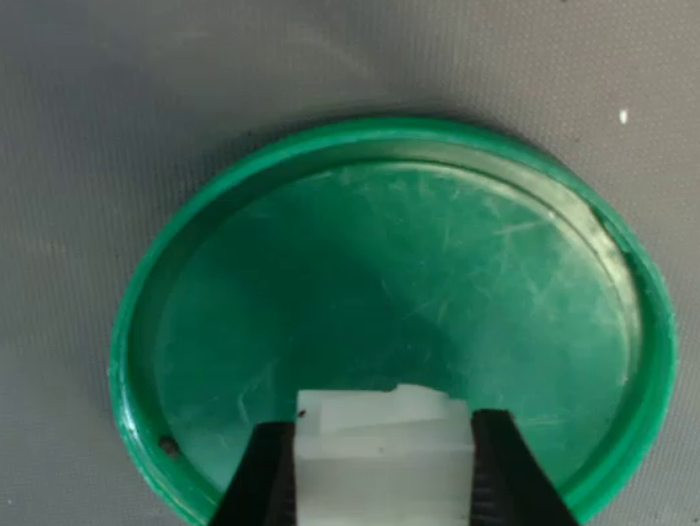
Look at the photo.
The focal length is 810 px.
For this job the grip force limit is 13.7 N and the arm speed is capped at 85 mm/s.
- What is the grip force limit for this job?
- The grip force limit is 13.7 N.
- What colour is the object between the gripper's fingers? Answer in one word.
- White
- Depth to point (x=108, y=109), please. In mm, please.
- 113 mm
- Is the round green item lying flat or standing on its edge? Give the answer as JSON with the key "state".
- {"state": "lying flat"}
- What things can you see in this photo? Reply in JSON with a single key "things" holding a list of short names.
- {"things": ["round green lid or shallow dish", "white block-like object", "black gripper fingers", "grey textured surface", "small dark speck", "small white speck"]}
